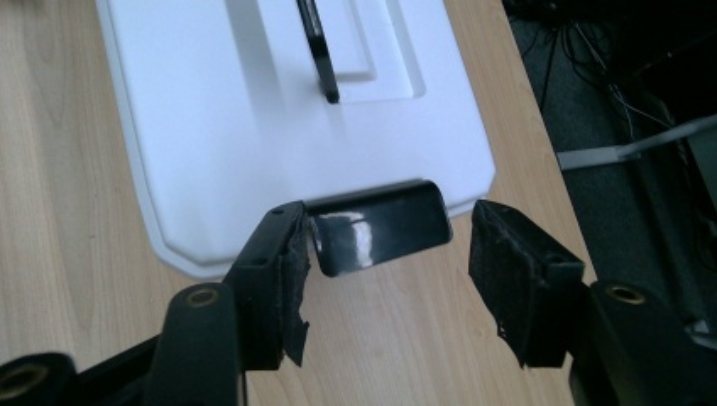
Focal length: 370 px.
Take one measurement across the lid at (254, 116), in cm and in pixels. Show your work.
Real size: about 17.6 cm
Opposite edges: (127, 144), (465, 72)
Size in pixels = sqrt((465 - 127)^2 + (144 - 72)^2) = 346 px
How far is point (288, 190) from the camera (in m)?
0.159
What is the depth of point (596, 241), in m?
1.359
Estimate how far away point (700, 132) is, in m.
1.220
